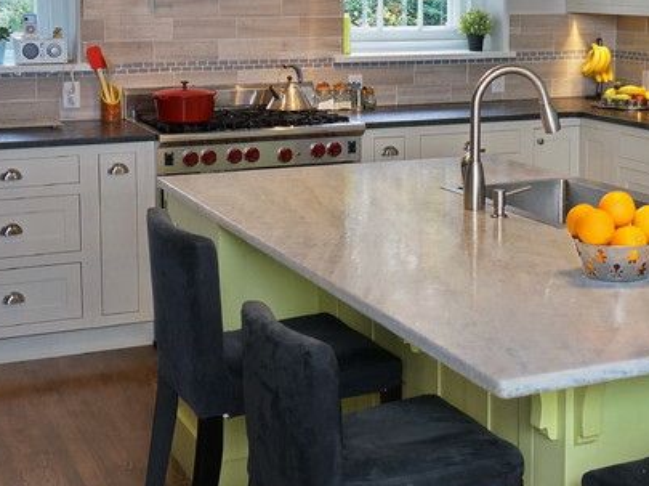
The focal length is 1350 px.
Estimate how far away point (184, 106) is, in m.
5.855
